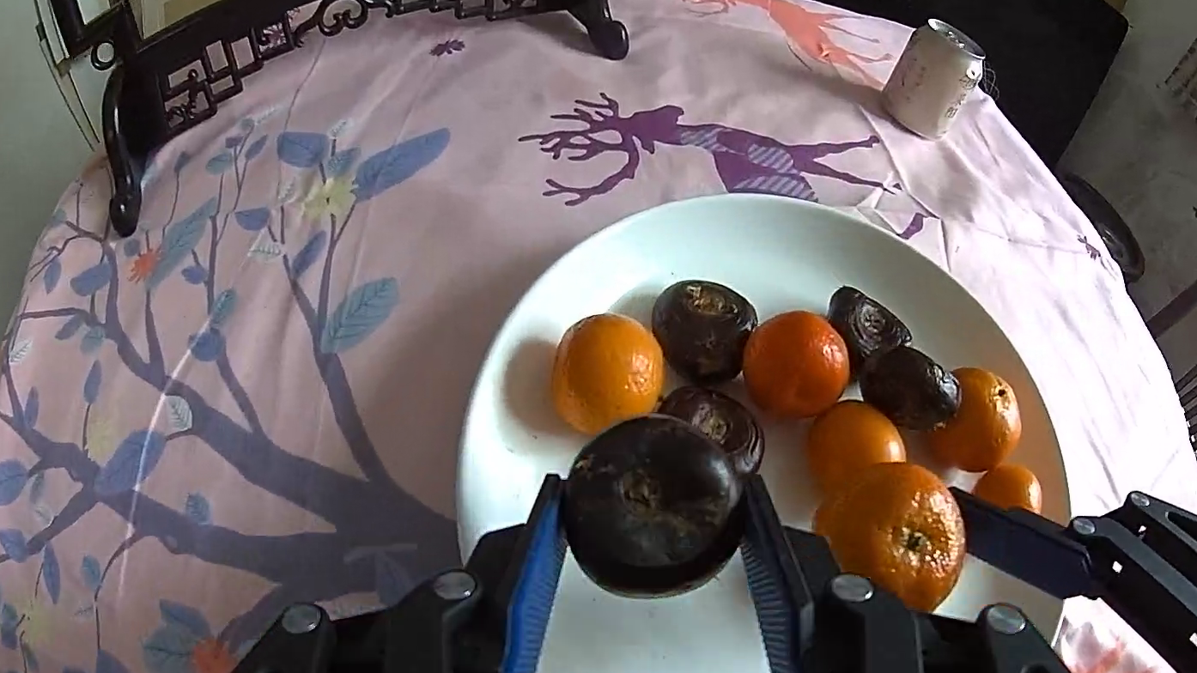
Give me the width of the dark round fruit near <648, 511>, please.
3.7 cm.
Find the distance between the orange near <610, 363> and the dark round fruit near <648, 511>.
6.7 cm.
